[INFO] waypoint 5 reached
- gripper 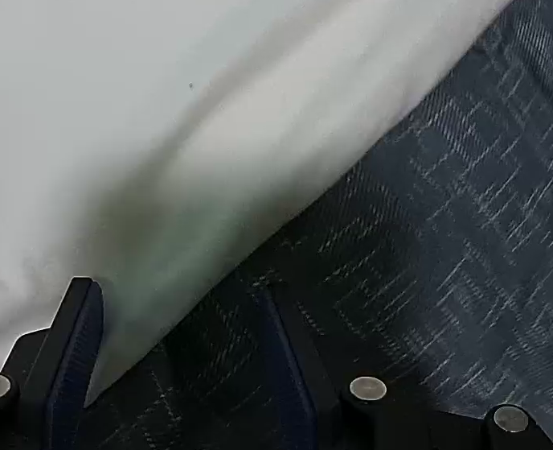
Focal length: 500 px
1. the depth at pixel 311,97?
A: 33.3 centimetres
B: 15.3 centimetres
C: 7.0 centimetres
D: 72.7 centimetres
B
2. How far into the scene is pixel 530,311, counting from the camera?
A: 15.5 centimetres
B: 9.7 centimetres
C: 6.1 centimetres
A
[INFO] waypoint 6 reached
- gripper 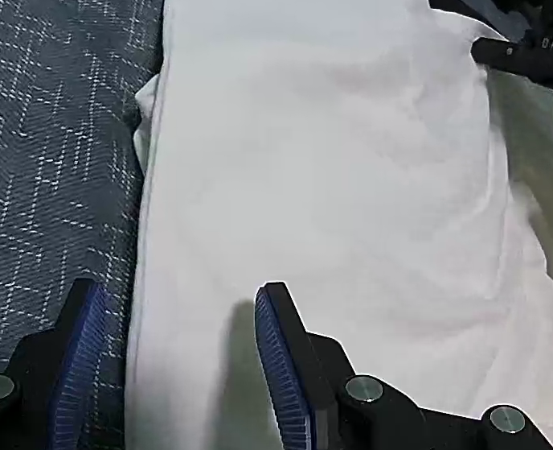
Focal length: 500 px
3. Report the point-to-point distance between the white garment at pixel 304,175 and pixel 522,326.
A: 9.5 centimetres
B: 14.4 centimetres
B
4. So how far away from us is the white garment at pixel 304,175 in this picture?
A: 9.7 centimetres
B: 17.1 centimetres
B
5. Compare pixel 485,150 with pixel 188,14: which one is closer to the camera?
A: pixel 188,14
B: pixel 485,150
A
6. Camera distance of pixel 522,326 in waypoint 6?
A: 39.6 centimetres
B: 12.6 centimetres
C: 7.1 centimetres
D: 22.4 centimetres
D
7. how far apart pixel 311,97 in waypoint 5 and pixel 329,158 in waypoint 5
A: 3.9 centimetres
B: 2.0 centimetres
B
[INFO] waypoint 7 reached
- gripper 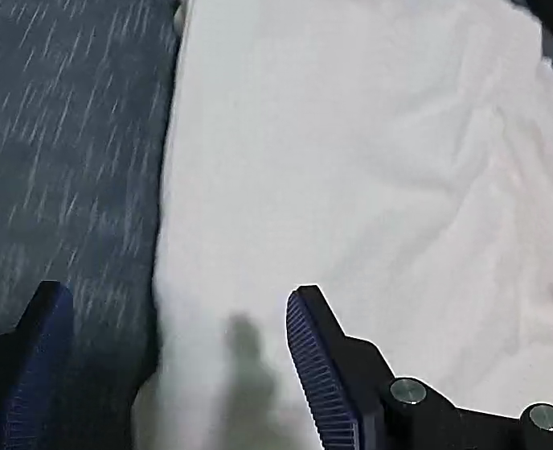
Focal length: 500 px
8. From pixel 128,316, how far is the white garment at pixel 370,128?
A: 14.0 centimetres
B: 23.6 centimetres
A
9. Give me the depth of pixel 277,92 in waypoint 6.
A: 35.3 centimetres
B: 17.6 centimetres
B
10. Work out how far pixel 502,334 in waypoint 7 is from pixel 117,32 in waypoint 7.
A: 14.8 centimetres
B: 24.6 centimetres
B
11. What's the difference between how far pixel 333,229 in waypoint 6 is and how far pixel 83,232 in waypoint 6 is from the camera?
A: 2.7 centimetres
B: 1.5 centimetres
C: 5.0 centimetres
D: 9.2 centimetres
C
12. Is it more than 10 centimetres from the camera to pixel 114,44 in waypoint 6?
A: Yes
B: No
A
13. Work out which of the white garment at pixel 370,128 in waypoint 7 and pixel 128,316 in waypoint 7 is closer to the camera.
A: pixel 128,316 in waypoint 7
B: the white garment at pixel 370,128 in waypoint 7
A
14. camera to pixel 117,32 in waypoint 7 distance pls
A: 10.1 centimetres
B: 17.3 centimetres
B
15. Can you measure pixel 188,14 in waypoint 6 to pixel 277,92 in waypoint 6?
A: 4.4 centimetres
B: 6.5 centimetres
A
